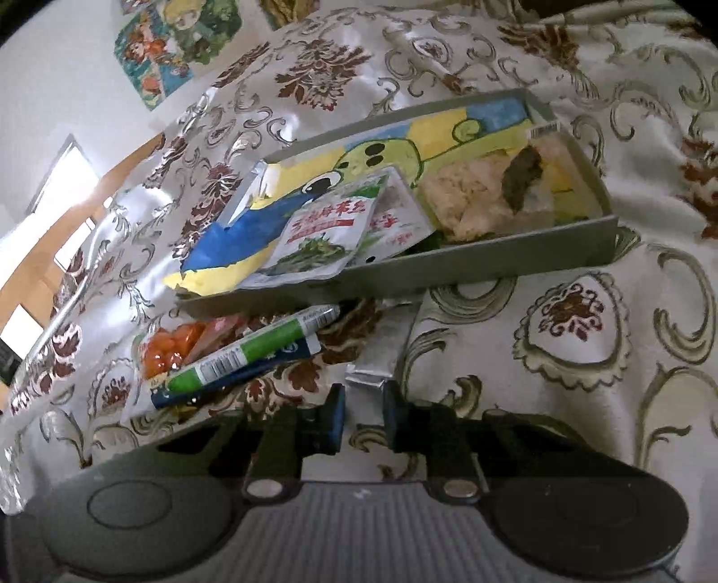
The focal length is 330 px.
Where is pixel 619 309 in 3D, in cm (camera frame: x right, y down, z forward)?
(12.0, -0.1, 12.2)

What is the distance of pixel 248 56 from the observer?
1.873 ft

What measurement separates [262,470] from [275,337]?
0.553 ft

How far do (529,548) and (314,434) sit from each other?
6.6 centimetres

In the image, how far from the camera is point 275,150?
1.417 ft

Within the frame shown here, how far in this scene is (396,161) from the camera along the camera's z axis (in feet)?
1.071

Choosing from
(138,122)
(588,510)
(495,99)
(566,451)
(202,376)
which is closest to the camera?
(588,510)

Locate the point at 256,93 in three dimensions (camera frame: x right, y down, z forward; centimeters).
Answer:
(-19.0, -38.6, 47.7)

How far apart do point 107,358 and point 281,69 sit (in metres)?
0.528

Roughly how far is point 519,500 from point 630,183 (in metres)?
0.246

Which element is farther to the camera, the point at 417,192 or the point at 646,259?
the point at 417,192

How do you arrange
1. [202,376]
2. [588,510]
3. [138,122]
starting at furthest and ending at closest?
[138,122], [202,376], [588,510]

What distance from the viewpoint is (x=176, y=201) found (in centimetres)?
50.4

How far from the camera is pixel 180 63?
752 millimetres

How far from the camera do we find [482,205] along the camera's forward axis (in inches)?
7.76

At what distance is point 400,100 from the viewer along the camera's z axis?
1.235 feet

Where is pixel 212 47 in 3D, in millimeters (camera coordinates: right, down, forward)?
(-473, -833, 720)

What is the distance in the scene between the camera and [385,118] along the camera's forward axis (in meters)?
0.353

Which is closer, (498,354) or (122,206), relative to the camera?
(498,354)

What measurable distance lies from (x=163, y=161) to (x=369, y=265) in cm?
61.7

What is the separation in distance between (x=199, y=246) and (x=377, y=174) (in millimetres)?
199

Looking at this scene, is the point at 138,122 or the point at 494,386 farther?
the point at 138,122

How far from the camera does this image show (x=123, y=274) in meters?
0.391
